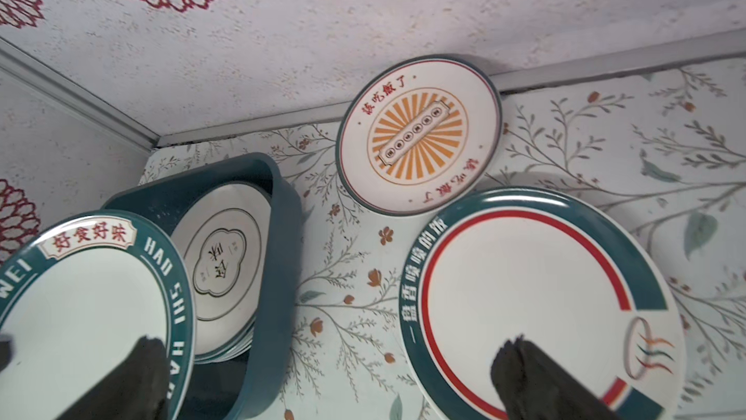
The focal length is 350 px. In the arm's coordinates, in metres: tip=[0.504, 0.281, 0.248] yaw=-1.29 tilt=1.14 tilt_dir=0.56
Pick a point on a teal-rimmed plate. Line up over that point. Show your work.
Teal-rimmed plate: at (519, 264)
Going straight down, the gripper lands at: (494, 394)
Offset right in the image ≈ 0.039 m
Offset up in the image ≈ 0.081 m
Image right, in the arm's axes = (cos(yaw), sin(yaw)) = (cos(-1.29), sin(-1.29)) = (0.277, -0.961)
Image up, in the arm's axes = (-sin(yaw), cos(yaw)) = (0.961, 0.277)
Move = offset right × image right + offset up × image up = 0.039 × (0.277, -0.961) + 0.081 × (0.961, 0.277) = (0.089, -0.015) m
Target = tip + move = (0.504, 0.281) + (0.089, -0.015) = (0.593, 0.266) m
Distance to move = √(0.089² + (-0.015)²) = 0.090 m
Lined up before moving (within 0.02 m)? 0.090 ≥ 0.02, so no
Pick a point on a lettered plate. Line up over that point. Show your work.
Lettered plate: at (418, 136)
Going straight down, the gripper lands at: (494, 394)
Offset right in the image ≈ -0.022 m
Offset up in the image ≈ 0.220 m
Image right, in the arm's axes = (cos(yaw), sin(yaw)) = (cos(-1.29), sin(-1.29)) = (0.277, -0.961)
Image up, in the arm's axes = (-sin(yaw), cos(yaw)) = (0.961, 0.277)
Move = offset right × image right + offset up × image up = -0.022 × (0.277, -0.961) + 0.220 × (0.961, 0.277) = (0.205, 0.082) m
Target = tip + move = (0.504, 0.281) + (0.205, 0.082) = (0.709, 0.363) m
Distance to move = √(0.205² + 0.082²) = 0.221 m
Lined up before moving (within 0.02 m)? 0.221 ≥ 0.02, so no
